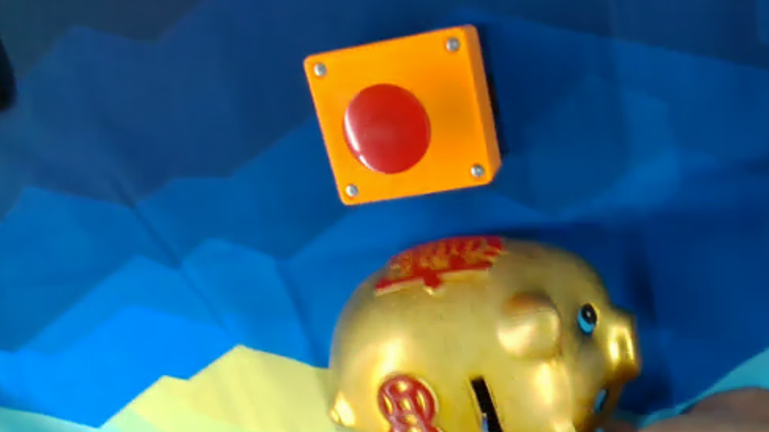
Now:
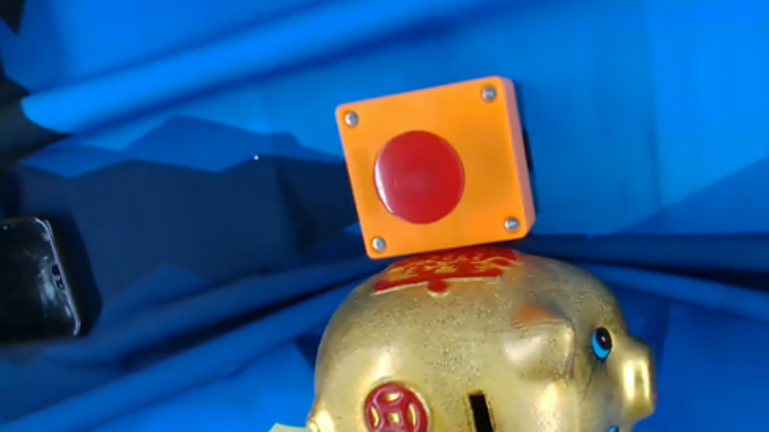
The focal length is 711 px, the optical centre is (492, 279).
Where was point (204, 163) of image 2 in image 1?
out of view
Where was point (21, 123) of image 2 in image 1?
out of view
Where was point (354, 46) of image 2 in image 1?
out of view
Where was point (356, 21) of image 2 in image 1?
out of view
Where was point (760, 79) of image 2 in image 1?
out of view
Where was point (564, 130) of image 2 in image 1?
out of view
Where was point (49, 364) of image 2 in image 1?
out of view
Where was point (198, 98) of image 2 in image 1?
out of view
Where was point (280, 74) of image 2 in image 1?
out of view
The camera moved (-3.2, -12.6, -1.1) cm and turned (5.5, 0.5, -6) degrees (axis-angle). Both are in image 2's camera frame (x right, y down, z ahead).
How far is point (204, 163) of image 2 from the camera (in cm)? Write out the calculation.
In image 1: out of view, so can't triangulate
Depth by eye ≈ 41.2 cm
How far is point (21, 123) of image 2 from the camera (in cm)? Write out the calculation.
In image 1: out of view, so can't triangulate
Depth by eye ≈ 39.3 cm
